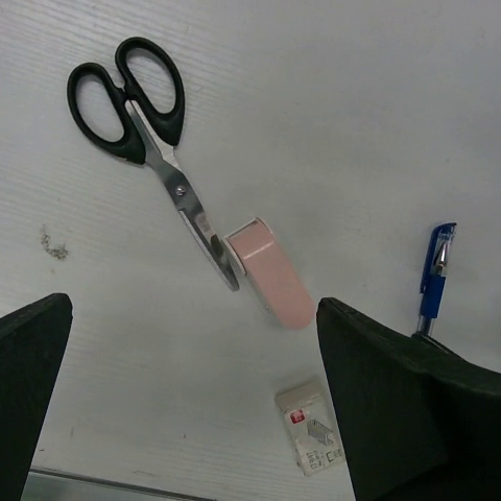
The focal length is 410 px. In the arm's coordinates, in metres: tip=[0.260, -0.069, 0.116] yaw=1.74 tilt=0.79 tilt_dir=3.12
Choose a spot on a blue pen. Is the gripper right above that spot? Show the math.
Blue pen: at (434, 271)
Spot straight below the gripper: (167, 266)
Error right in the picture ≈ 0.178 m
Error up in the picture ≈ -0.006 m
Picture right, in the arm's axes = (cos(yaw), sin(yaw)) = (cos(1.74), sin(1.74)) = (-0.168, 0.986)
Picture up, in the arm's axes = (-sin(yaw), cos(yaw)) = (-0.986, -0.168)
Move = error right × picture right + error up × picture up = 0.178 × (-0.168, 0.986) + (-0.006) × (-0.986, -0.168) = (-0.024, 0.177) m
New position = tip + move = (0.260, -0.069) + (-0.024, 0.177) = (0.236, 0.108) m
Length of the move = √((-0.024)² + 0.177²) = 0.179 m
Lined up (within 0.02 m)? 0.179 ≥ 0.02, so no
